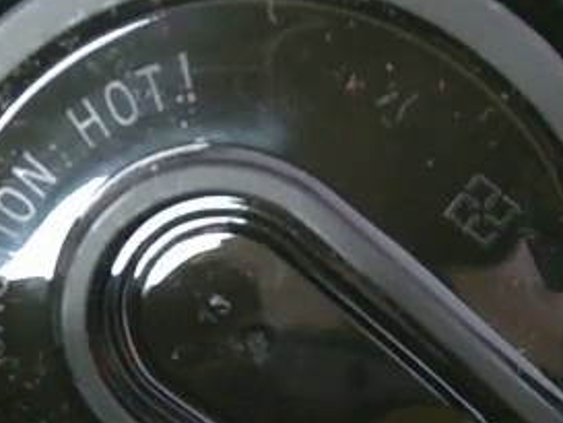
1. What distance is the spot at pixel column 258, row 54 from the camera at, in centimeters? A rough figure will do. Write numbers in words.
Seven centimetres.
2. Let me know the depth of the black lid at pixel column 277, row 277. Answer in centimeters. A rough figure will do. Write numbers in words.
Seven centimetres.
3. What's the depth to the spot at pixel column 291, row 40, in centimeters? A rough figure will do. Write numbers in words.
Seven centimetres.
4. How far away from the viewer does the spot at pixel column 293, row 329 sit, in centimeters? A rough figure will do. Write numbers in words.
Seven centimetres.
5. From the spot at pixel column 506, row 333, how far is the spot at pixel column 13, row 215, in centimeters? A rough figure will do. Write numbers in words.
Four centimetres.
